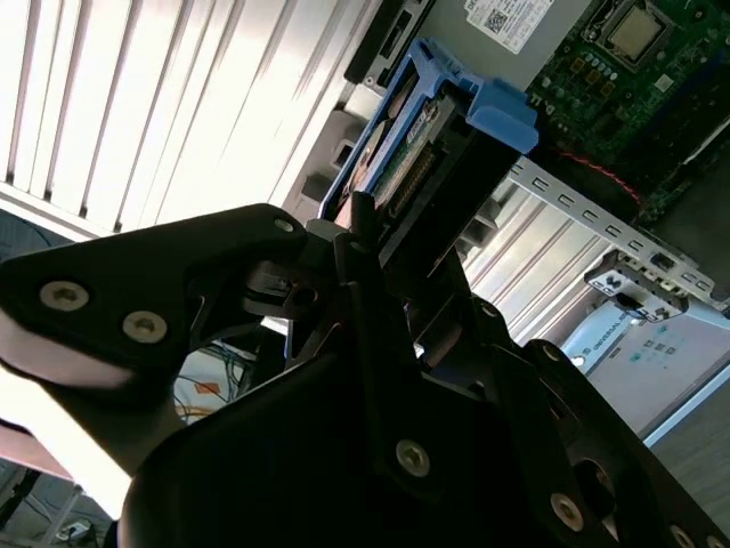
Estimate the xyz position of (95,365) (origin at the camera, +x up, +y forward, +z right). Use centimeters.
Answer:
(-1.3, 6.3, -3.8)

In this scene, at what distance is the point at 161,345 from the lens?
0.07 metres

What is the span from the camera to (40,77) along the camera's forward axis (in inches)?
17.02

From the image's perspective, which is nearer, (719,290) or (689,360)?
(719,290)

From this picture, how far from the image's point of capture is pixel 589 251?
0.51 meters

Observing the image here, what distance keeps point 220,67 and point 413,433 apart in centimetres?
43.9

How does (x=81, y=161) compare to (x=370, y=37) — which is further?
(x=81, y=161)

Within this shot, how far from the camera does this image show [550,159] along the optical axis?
0.31 metres

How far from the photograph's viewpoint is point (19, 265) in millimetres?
68

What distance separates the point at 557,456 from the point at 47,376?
8.3 cm

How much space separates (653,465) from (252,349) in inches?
55.14

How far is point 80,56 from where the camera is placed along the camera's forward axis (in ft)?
1.38

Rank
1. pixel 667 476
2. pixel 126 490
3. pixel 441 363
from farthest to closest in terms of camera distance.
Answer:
1. pixel 441 363
2. pixel 667 476
3. pixel 126 490

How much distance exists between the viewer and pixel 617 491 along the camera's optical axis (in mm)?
90

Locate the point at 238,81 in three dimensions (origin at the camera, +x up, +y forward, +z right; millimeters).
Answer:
(181, 429, -119)

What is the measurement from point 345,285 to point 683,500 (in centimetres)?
8.0

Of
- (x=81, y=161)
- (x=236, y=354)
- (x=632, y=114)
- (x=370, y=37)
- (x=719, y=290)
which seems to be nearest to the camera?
(x=370, y=37)

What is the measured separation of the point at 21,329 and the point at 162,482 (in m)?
0.03

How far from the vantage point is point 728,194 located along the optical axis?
1.348ft

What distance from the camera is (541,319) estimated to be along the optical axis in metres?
0.57

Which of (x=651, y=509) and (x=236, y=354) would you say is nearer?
(x=651, y=509)

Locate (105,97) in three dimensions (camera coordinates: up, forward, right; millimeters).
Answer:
(171, 441, -255)

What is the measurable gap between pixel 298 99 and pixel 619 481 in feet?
1.38
